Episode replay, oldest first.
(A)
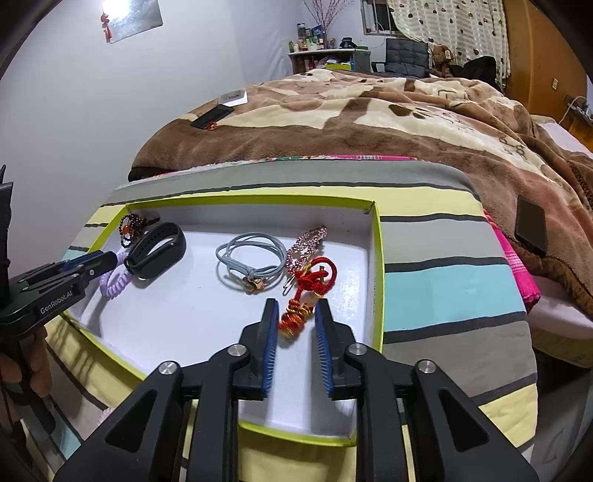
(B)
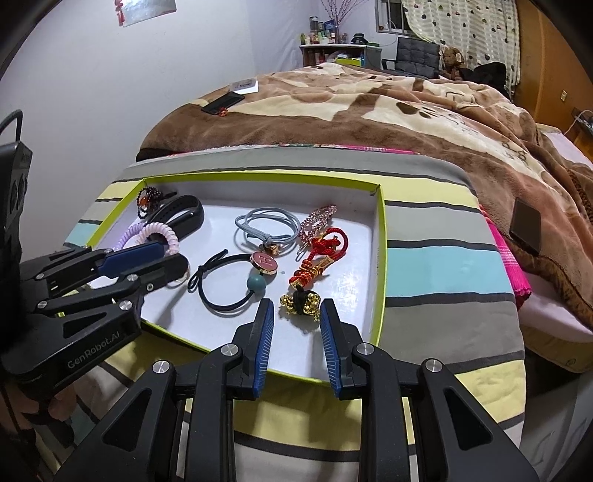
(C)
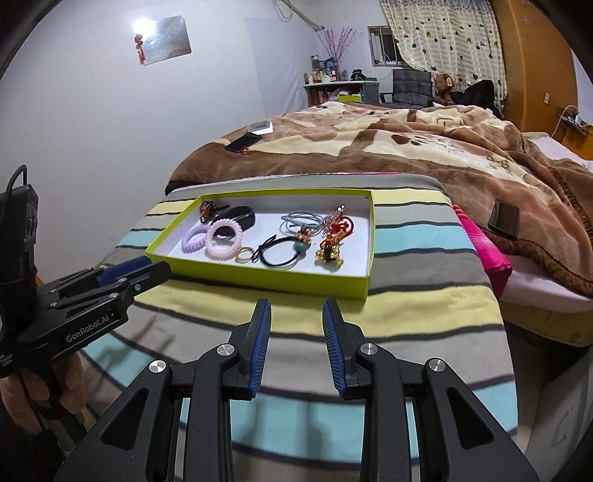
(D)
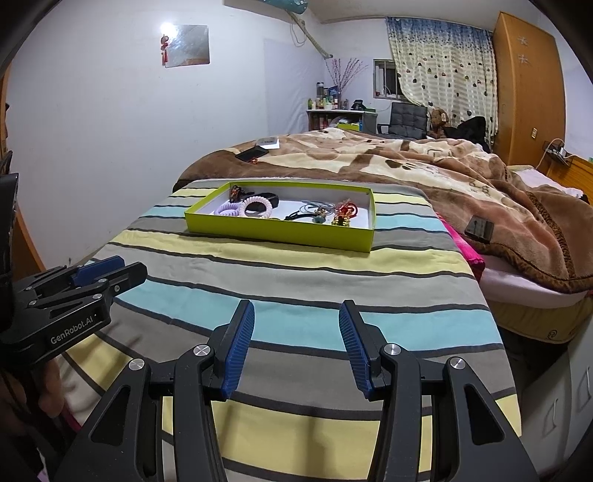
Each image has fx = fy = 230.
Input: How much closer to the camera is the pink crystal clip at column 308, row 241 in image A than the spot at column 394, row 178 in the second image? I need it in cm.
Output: 5.9 cm
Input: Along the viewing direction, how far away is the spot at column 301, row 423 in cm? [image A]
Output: 9.5 cm
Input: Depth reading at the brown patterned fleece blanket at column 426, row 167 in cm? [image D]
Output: 84.9 cm
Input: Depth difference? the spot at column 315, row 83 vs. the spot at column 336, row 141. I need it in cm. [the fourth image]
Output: 116.6 cm
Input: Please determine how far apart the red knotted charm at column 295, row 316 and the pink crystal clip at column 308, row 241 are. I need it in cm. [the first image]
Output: 6.1 cm
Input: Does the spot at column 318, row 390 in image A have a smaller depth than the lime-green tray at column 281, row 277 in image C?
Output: yes
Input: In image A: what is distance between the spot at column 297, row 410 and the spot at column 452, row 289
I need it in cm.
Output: 12.6 cm
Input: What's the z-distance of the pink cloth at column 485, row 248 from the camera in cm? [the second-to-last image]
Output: 30.0 cm
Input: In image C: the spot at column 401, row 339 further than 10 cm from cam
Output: yes
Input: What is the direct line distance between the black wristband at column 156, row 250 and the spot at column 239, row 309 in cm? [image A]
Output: 9.6 cm
